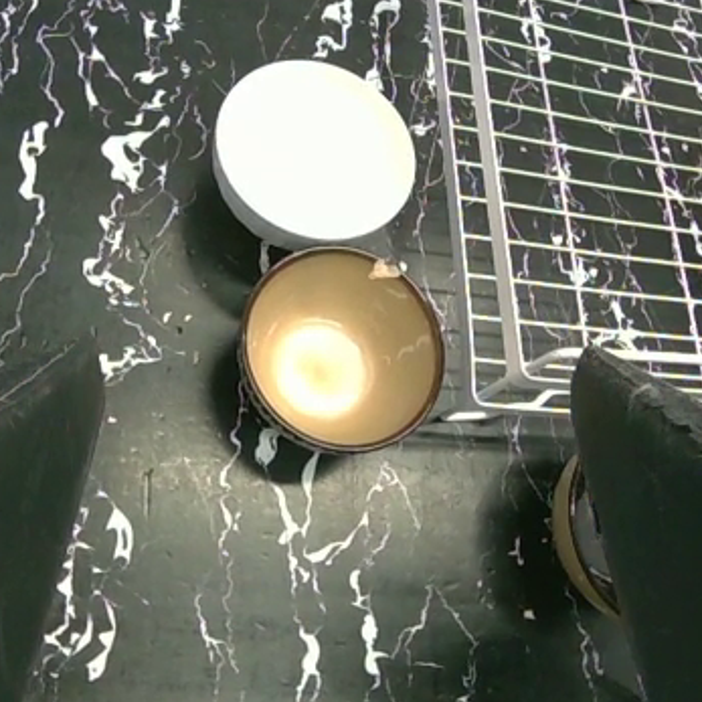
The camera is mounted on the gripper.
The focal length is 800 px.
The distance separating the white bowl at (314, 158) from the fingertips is 30.9 cm.
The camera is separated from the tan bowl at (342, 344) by 46.2 cm.
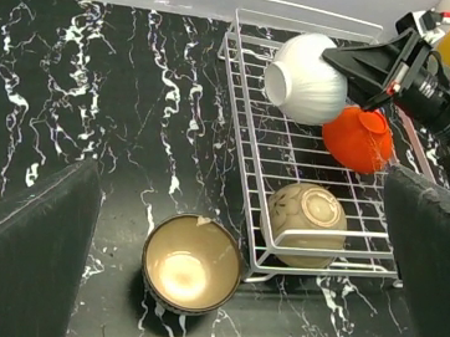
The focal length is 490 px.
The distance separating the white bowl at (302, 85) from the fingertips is 43.0 cm.
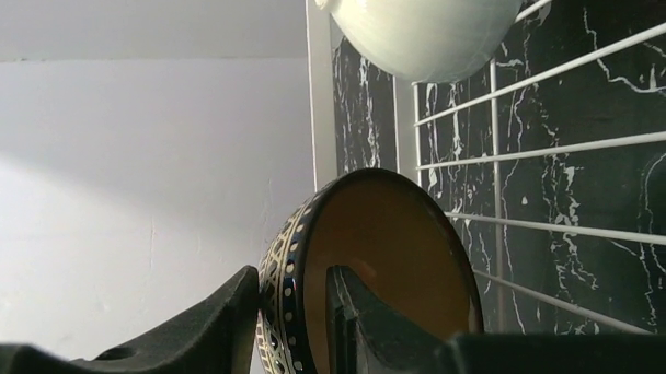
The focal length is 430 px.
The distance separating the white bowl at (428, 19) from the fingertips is 10.8 cm.
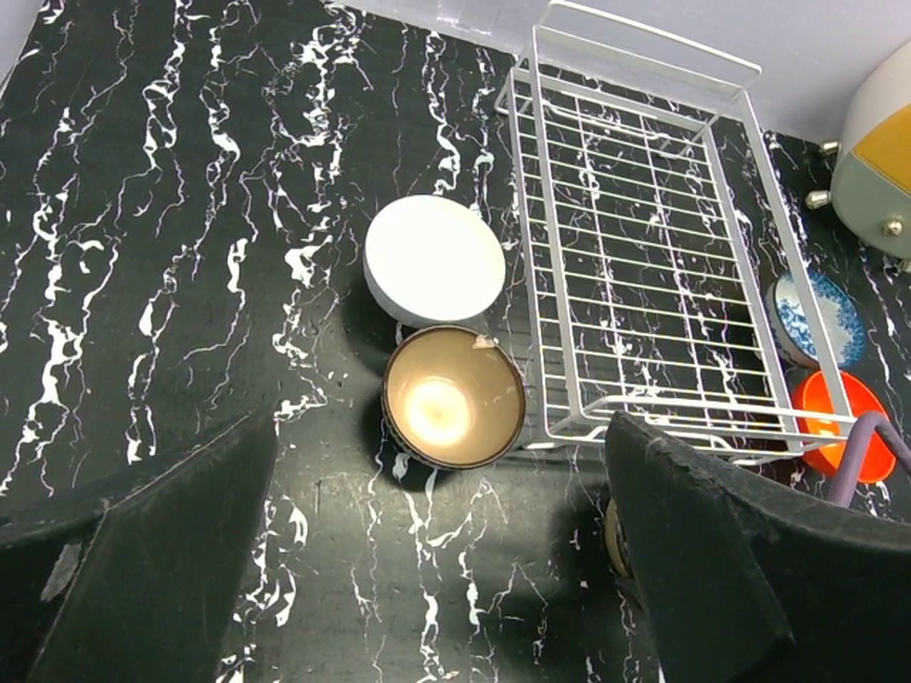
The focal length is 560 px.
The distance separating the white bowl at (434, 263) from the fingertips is 31.3 cm.
